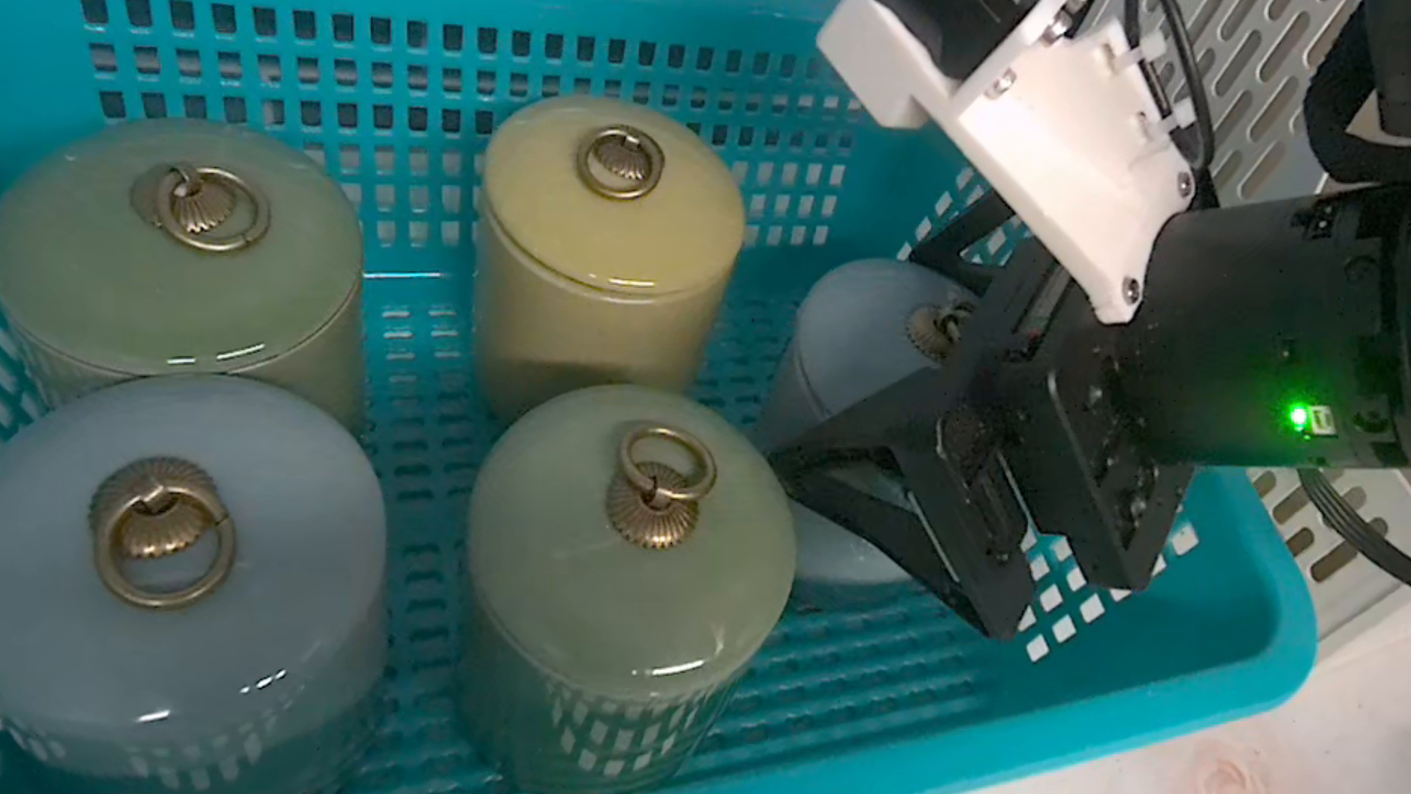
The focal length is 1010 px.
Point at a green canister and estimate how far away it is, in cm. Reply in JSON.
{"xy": [629, 572], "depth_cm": 23.3}
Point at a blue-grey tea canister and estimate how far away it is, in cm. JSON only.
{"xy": [850, 341], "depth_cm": 29.0}
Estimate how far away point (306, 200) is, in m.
0.262
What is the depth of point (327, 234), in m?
0.260
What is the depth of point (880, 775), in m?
0.214
